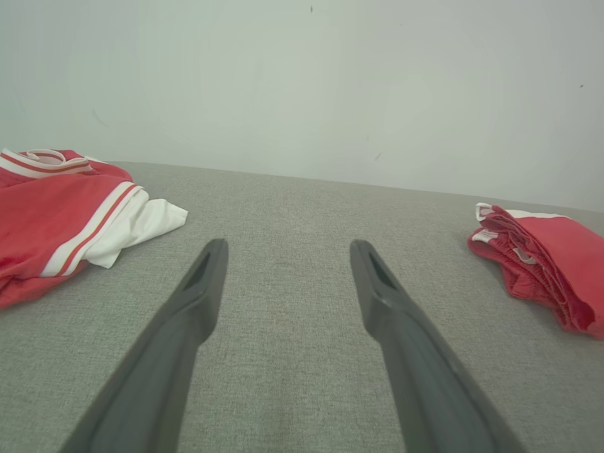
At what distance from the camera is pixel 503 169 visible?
71.4 centimetres

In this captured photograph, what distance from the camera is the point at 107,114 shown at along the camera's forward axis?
0.589 m

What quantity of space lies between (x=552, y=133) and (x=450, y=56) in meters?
0.299

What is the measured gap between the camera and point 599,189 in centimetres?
75.7

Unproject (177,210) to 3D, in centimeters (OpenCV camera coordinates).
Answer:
(-12.8, -1.6, 30.7)

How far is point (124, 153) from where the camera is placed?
24.67 inches

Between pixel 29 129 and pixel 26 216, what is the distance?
52.9 cm

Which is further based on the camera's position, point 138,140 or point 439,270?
point 138,140

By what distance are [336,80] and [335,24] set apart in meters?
0.090

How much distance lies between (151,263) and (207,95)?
1.457 feet

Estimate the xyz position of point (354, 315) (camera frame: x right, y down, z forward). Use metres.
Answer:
(0.041, 0.071, 0.242)

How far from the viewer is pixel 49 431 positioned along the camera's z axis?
149 mm

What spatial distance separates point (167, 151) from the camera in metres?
0.633

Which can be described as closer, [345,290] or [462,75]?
[345,290]

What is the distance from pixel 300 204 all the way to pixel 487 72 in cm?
50.6

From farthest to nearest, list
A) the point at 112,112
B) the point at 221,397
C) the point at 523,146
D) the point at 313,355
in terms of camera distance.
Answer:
the point at 523,146 → the point at 112,112 → the point at 313,355 → the point at 221,397

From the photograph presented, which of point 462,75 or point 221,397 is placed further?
point 462,75

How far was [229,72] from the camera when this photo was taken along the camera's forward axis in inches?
22.71

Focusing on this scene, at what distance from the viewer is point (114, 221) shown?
10.29 inches

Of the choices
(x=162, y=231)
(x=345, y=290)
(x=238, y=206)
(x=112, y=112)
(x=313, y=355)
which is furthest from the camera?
(x=112, y=112)

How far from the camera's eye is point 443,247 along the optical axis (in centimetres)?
34.4

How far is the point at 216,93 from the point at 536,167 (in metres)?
0.717

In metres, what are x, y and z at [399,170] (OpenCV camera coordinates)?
(0.215, -0.122, 0.697)
